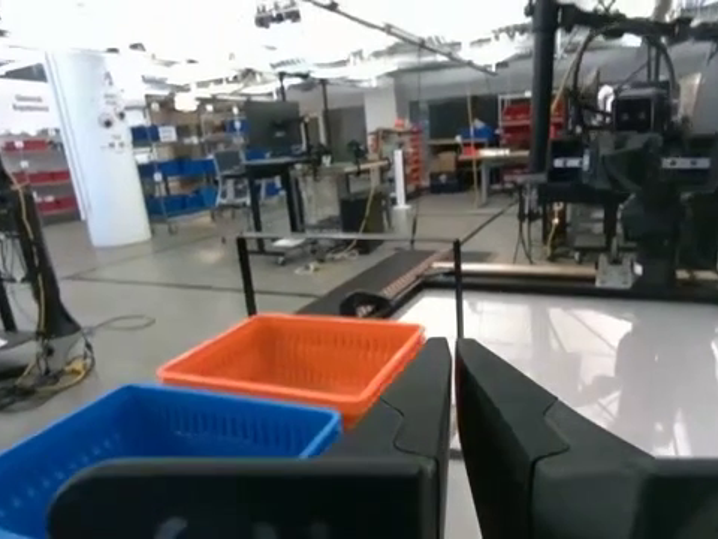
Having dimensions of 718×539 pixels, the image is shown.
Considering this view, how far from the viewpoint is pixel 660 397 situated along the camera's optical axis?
0.360m

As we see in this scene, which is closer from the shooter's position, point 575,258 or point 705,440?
point 705,440

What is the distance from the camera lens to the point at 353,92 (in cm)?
419.2

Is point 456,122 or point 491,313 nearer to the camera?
point 491,313

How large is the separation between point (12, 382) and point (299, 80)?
3052 millimetres

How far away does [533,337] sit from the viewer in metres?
0.472

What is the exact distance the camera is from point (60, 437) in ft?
0.859

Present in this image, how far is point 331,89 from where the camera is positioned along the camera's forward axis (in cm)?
418.5

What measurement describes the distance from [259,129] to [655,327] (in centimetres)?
373.6

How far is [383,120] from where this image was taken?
13.783ft

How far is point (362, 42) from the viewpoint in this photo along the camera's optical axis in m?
4.043

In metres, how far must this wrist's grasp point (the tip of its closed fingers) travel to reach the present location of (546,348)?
0.382

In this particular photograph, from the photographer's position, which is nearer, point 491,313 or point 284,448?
point 284,448

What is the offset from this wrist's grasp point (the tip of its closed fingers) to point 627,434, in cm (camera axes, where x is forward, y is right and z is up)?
(22.0, 17.2, -9.9)

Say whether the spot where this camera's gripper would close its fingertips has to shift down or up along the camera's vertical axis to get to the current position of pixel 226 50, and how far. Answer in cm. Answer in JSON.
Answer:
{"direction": "up", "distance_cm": 188.5}

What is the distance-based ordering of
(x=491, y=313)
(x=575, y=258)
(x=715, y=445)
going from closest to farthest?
(x=715, y=445), (x=491, y=313), (x=575, y=258)

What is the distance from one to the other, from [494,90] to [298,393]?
4158 mm

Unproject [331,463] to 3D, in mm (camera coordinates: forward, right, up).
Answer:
(35, -2, -14)

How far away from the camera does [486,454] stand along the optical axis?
7.4cm

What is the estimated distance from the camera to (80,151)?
13.139 ft

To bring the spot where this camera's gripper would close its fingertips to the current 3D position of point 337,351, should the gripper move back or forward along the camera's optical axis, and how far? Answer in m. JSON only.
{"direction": "forward", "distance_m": 0.266}

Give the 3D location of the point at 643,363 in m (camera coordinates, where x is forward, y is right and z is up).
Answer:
(0.405, 0.253, -0.083)

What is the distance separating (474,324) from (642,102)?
0.289 m

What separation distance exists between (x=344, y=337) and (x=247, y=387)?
101mm

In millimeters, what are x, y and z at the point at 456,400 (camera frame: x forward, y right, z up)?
(89, 19, -25)

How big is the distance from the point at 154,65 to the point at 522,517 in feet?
16.230

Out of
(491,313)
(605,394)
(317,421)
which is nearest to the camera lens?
(317,421)
